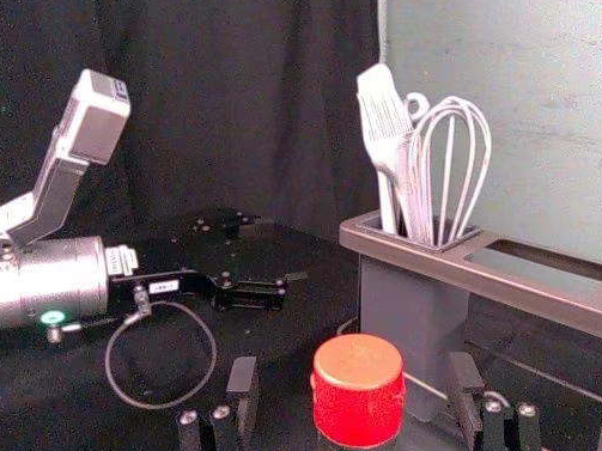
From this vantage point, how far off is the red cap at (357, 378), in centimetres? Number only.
14.2

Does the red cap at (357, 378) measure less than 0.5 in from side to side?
nope

